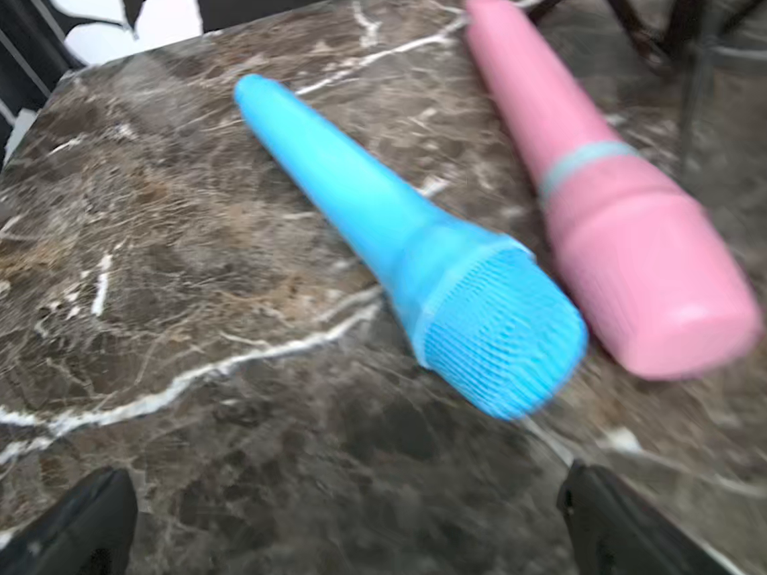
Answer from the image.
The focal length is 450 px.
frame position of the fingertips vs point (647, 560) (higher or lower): higher
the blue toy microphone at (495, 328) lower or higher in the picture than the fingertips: higher
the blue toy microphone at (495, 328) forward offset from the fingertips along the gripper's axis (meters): 0.04
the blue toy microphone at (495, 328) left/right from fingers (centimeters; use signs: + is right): 4
